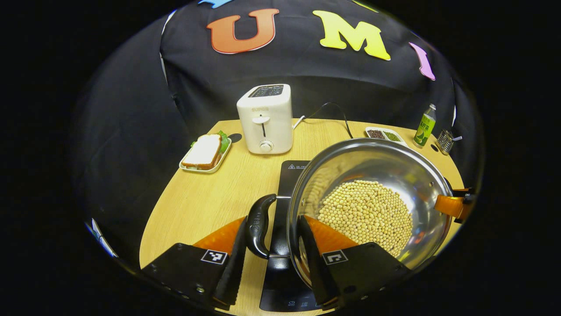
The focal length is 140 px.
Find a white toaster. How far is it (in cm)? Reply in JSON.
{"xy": [265, 103], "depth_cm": 25.7}
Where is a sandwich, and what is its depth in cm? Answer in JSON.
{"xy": [209, 147], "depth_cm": 33.0}
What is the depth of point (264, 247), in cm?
9.9
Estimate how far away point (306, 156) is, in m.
0.347
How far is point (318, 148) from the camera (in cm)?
36.9
